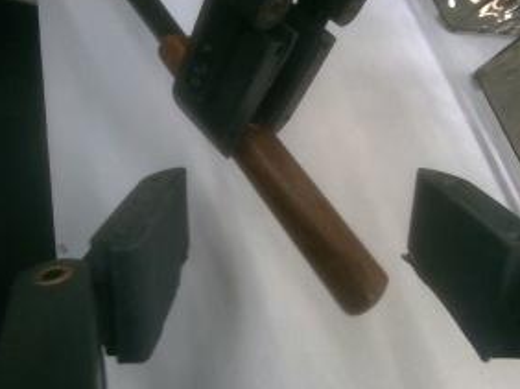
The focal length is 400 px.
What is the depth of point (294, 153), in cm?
18.1
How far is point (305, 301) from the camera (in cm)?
15.3
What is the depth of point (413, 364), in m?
0.160
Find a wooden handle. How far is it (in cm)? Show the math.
Location: (351, 273)
Edge pixels: (244, 139), (373, 302)
Size in the image = sqrt((373 - 244)**2 + (302 - 139)**2) = 208 px
True size ~ 5.6 cm
Depth = focal length * true size / size in the image = 400 * 5.6 / 208 = 10.8 cm
